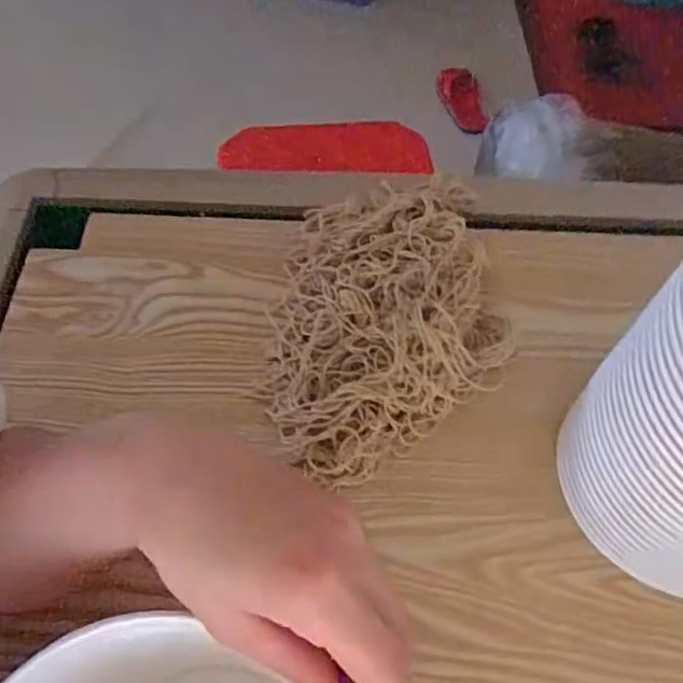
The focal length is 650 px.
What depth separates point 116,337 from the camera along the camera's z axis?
1.642ft

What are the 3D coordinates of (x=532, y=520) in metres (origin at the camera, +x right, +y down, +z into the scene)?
(0.129, 0.121, 0.438)

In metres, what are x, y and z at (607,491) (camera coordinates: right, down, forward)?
(0.171, 0.097, 0.418)

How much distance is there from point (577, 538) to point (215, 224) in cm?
37.9

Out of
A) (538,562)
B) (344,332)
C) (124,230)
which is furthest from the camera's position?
(124,230)

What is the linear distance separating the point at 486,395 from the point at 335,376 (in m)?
0.117

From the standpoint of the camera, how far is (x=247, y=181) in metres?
0.597

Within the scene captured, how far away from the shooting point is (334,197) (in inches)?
22.35

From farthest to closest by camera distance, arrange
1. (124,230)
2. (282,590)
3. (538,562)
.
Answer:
(124,230), (538,562), (282,590)

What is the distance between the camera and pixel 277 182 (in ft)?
1.955

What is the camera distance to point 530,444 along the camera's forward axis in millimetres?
467

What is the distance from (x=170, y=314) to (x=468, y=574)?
291 millimetres

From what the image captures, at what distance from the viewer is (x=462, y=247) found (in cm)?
50.4

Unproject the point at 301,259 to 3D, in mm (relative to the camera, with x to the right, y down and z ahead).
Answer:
(-33, -67, 528)

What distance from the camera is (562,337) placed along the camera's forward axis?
0.515 m

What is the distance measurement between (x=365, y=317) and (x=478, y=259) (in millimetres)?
114

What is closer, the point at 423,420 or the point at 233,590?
the point at 233,590

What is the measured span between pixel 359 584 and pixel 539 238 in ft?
1.389

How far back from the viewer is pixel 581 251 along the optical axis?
0.554 m

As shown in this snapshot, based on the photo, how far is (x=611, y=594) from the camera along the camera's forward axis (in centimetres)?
41.3

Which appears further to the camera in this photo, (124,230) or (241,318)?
(124,230)

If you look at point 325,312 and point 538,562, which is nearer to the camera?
point 538,562

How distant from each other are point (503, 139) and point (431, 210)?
47.4 cm
